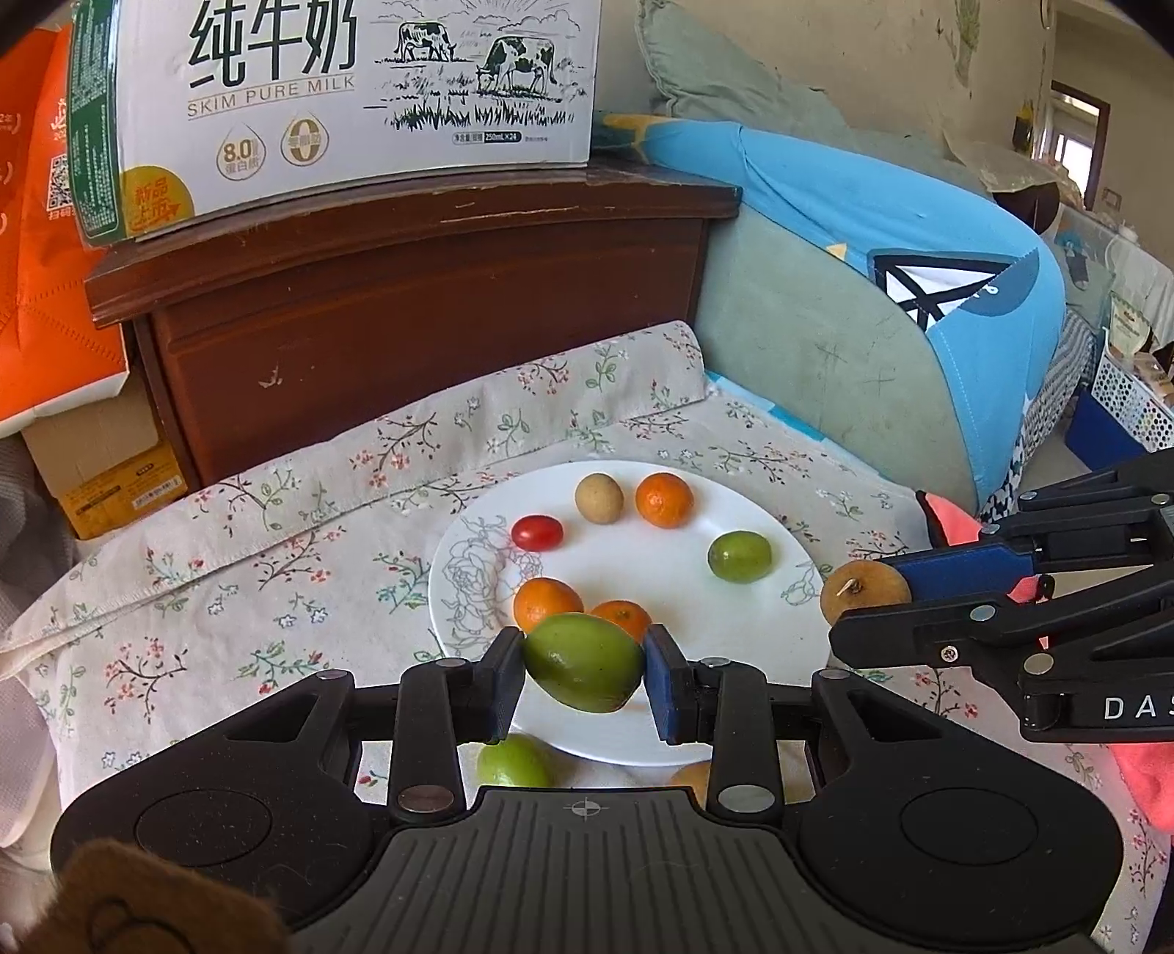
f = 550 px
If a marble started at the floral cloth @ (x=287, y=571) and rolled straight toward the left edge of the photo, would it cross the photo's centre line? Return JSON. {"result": "no"}
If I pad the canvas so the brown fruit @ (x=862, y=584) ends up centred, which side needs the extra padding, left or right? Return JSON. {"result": "right"}
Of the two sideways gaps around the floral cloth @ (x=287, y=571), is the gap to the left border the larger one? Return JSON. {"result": "no"}
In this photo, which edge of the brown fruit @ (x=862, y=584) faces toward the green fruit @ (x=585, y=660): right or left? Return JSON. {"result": "left"}
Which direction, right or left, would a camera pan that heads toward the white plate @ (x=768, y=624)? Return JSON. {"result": "right"}
